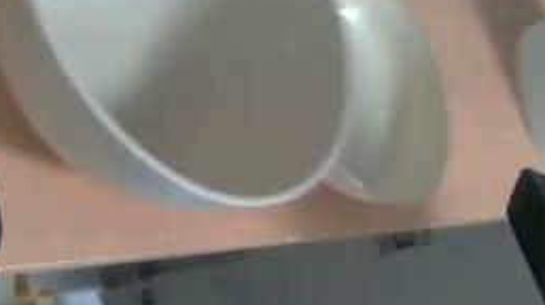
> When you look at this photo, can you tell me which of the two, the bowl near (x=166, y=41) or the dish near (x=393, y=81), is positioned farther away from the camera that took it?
The dish sits farther back.
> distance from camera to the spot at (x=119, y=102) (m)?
The depth is 0.261 m.
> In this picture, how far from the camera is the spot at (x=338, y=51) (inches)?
Depth: 11.0 in.
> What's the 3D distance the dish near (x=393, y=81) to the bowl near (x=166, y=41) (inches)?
Approximately 7.4 in.
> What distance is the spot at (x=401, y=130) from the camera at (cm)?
It's roughly 42.2 cm from the lens.
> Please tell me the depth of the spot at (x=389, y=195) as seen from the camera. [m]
It's roughly 0.372 m from the lens.
